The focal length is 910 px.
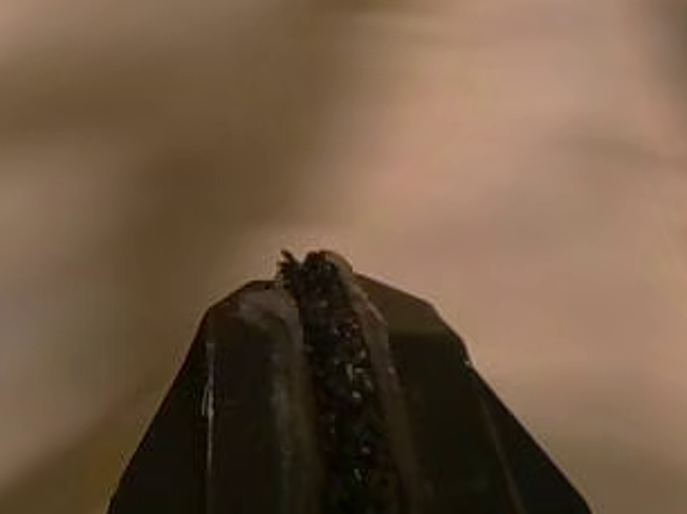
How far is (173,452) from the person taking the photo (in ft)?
0.232

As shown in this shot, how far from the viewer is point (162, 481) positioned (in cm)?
6.9

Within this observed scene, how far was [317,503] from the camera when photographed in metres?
0.066

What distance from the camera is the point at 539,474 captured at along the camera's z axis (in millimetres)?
72

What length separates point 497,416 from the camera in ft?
0.246

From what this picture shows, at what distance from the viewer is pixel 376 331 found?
3.06 inches
